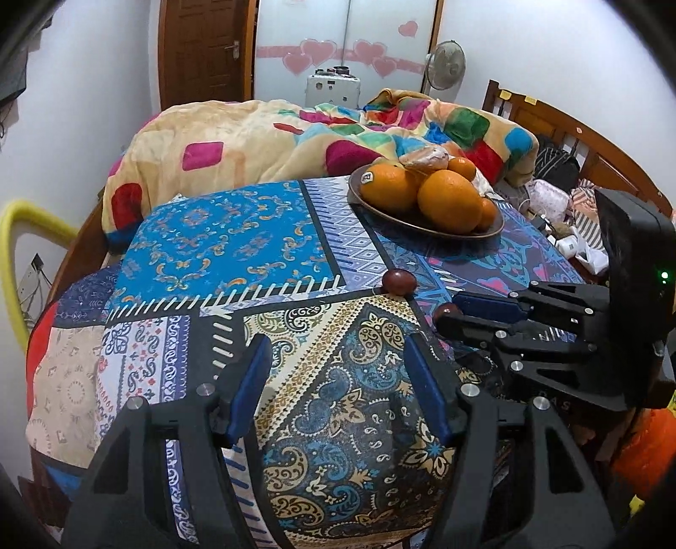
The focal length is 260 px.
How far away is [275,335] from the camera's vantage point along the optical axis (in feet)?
0.527

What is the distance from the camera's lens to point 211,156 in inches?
17.92

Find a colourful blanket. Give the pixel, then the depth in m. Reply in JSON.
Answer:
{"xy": [261, 139], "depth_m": 0.500}

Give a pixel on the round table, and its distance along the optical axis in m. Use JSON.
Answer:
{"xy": [219, 236], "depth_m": 0.235}

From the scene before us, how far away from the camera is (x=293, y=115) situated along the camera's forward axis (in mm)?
755

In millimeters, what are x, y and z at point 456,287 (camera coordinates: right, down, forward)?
(100, 13, 205)

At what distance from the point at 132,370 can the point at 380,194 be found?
0.255 meters

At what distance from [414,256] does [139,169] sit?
614 mm

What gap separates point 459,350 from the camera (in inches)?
6.21

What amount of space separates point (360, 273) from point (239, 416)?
157 mm

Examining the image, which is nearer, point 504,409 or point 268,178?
point 504,409

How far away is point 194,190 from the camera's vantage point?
17.40 inches

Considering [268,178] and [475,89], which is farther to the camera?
[475,89]

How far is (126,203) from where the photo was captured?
427 mm

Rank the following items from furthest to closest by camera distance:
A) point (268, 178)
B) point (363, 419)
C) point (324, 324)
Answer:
point (268, 178)
point (324, 324)
point (363, 419)

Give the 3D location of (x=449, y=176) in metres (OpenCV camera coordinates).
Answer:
(0.101, -0.088, 0.210)

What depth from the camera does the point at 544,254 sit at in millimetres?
262

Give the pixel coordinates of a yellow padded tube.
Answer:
[27, 210]

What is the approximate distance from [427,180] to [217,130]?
21.68 inches

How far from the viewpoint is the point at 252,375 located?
8.4 cm
